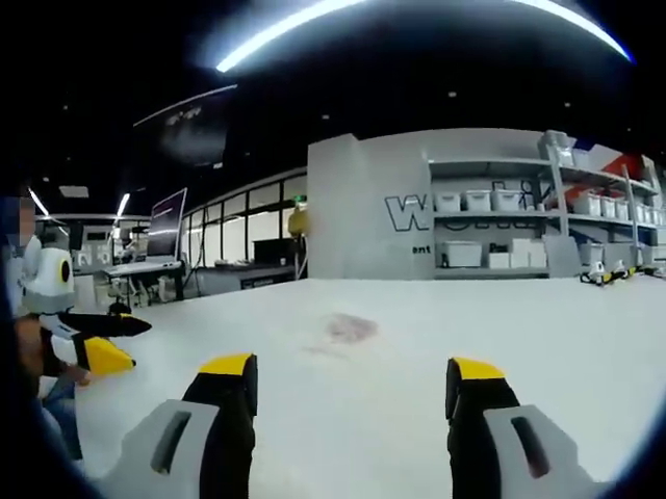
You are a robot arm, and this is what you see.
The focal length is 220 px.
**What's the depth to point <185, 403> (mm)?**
48

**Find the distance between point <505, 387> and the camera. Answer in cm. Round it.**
6

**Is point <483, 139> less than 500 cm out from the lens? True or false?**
True

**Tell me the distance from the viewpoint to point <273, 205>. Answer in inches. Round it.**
164

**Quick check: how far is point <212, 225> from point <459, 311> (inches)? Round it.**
220

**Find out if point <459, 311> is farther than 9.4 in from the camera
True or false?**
True

